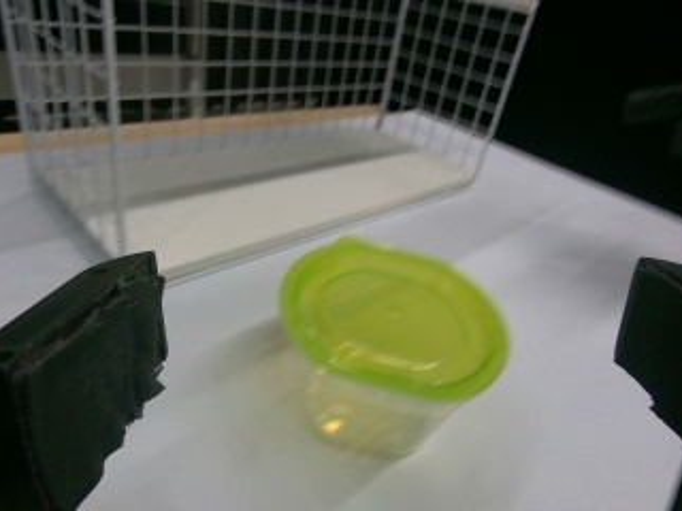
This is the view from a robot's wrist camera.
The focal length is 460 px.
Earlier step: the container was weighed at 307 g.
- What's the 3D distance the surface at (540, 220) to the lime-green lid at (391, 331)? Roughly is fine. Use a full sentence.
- A string stretched from the surface at (540, 220) to the lime-green lid at (391, 331) would measure 358 millimeters.
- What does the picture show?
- A small clear container with a green lid sits on a white surface between dark gripper fingers, near a white wire rack.
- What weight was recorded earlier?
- The recorded weight was 307 g.
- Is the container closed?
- Yes, its lid is on.
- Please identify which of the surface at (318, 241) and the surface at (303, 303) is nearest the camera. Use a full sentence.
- Comparing how far the surface at (318, 241) and the surface at (303, 303) are from the camera, the nearer is the surface at (303, 303).
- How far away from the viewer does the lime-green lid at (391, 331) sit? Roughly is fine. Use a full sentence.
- Seen from the camera, the lime-green lid at (391, 331) lies at a depth of 205 millimeters.
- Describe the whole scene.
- A clear plastic container with a lime-green lid stands on a white tabletop, with a dark, worn gripper finger on either side. Behind it is a white wire rack or basket. The background beyond the table is mostly dark.
